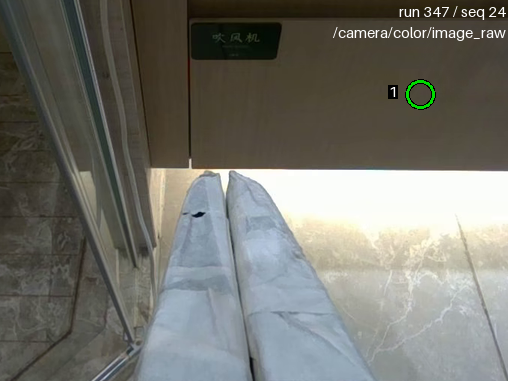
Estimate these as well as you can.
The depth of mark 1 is 24.4 inches.
